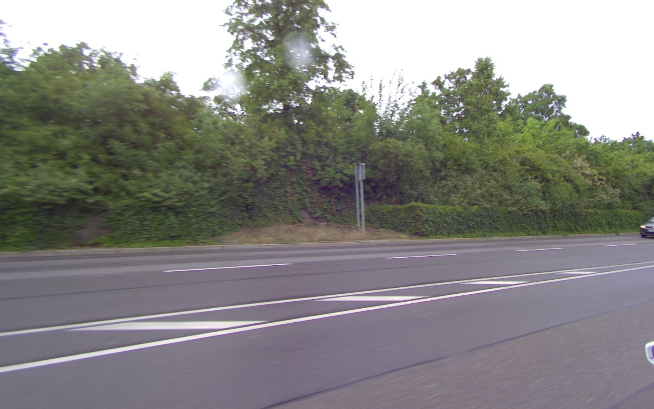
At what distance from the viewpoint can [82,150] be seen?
10698 millimetres

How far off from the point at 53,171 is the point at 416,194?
1437 cm

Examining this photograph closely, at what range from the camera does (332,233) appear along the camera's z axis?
46.9 feet

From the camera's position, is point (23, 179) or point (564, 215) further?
point (564, 215)

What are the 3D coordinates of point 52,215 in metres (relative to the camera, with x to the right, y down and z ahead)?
(-7.82, 0.29, 9.83)

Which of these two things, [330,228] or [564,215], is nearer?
[330,228]

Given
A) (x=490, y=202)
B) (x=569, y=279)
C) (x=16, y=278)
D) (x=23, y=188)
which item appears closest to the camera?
(x=16, y=278)

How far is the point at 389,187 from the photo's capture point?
58.0ft

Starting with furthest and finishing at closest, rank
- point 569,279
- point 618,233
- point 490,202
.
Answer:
1. point 618,233
2. point 490,202
3. point 569,279

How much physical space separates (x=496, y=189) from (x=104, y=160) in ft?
60.5

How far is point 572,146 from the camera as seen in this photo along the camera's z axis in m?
27.1

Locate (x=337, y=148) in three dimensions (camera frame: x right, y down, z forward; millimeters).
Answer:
(505, -2571, 16413)

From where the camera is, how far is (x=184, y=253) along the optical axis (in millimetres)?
9847

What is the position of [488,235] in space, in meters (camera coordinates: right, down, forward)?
(8.08, 1.48, 17.09)

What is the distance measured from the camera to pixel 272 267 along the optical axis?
8.07 metres

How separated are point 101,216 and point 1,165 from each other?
299 centimetres

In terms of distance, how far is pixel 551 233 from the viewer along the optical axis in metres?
19.4

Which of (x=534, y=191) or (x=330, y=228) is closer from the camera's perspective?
(x=330, y=228)

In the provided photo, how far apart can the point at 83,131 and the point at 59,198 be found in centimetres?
230

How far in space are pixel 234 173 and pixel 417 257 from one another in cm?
726

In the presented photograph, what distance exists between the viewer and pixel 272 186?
14716 millimetres

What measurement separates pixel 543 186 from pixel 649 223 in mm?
6651

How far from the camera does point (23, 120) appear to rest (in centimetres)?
1067
